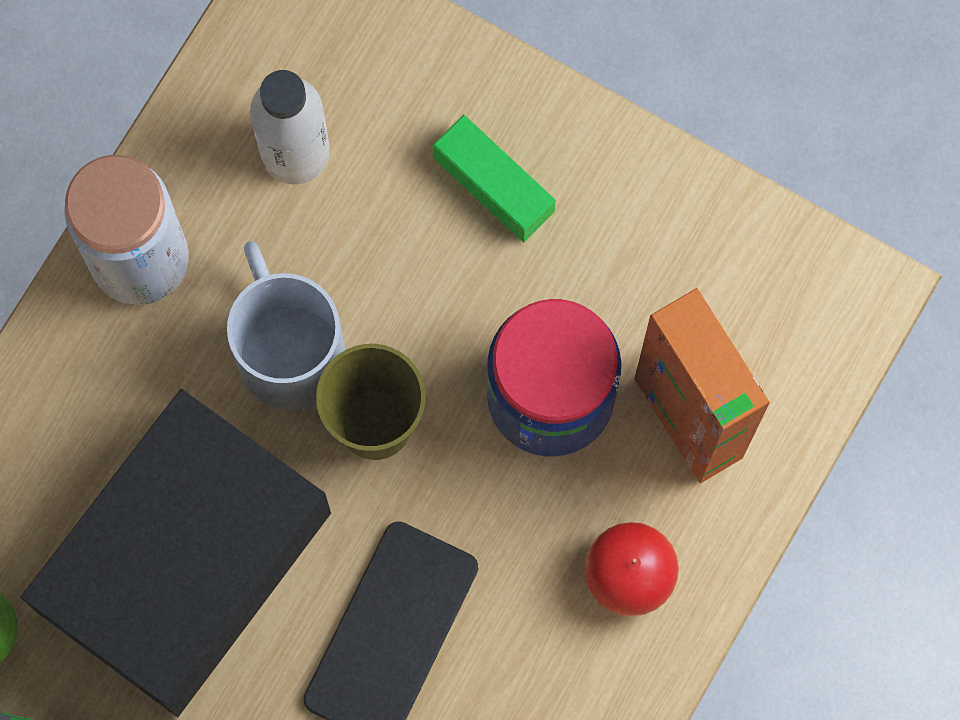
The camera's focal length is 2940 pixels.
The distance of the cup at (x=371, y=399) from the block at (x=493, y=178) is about 0.18 m.
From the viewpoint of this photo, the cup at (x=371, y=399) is 2.04 m away.
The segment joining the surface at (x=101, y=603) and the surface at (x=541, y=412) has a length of 0.31 m.
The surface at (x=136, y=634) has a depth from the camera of 1.93 m.
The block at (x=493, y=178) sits 2.05 m from the camera.
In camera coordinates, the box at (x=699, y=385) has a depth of 1.85 m.
